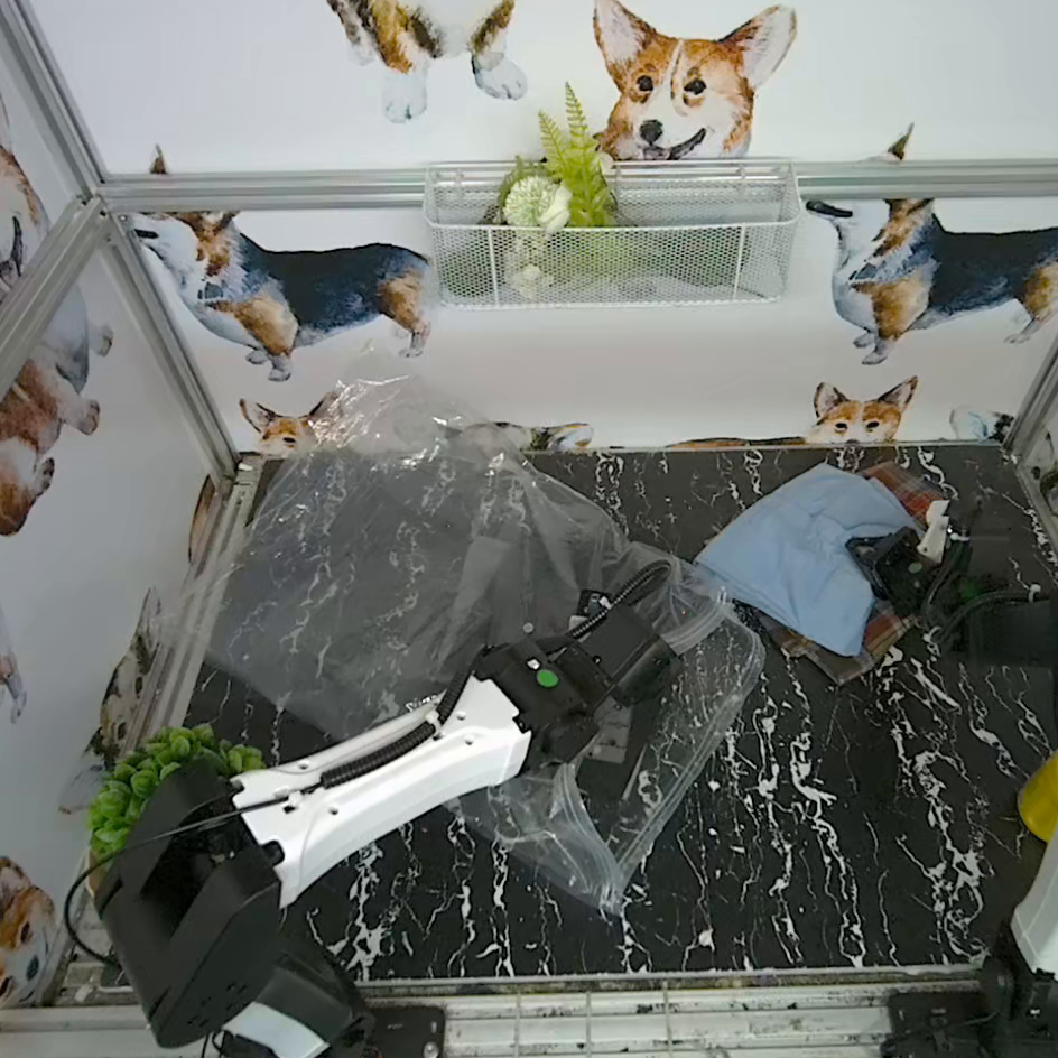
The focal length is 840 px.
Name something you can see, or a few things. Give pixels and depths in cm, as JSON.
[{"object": "red plaid shirt", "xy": [917, 500], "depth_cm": 114.1}, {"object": "clear plastic vacuum bag", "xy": [409, 537], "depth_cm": 114.8}, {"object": "green potted plant", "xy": [195, 746], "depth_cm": 75.9}, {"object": "artificial fern with white flower", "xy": [553, 204], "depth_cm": 83.0}]
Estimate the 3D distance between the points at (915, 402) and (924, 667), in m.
0.42
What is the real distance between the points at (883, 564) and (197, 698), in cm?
81.6
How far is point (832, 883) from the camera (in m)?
0.85
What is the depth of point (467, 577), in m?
1.06
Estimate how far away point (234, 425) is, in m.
1.22
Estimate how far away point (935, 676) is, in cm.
99.7
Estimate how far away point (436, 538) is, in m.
1.14
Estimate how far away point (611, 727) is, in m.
0.74
